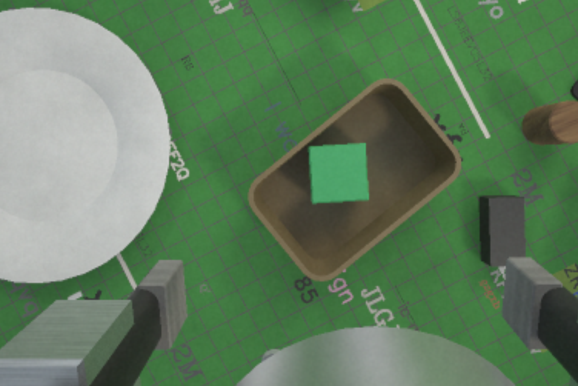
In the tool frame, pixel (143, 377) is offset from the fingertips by 5.6 inches left, 6.4 inches down and 5.8 inches forward.
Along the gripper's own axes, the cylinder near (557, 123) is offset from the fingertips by 6.2 inches right, 1.5 inches up and 5.9 inches forward.
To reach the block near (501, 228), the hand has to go right.
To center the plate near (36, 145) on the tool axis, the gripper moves 8.8 inches left and 0.7 inches up.
